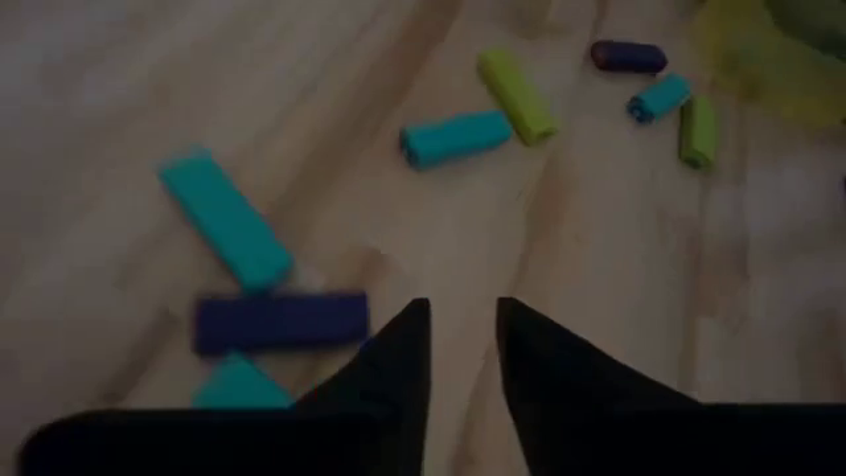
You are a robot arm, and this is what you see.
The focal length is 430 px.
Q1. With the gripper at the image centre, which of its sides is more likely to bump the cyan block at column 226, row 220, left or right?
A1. left

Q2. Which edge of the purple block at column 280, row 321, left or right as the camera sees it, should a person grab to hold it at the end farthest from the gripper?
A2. left

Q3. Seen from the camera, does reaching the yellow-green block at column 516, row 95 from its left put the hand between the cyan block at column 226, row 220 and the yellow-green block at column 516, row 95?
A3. yes

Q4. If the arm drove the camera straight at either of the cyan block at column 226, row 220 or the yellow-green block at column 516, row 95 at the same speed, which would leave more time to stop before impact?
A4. the yellow-green block

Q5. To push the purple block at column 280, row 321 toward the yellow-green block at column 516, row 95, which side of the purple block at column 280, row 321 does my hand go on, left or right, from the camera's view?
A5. left

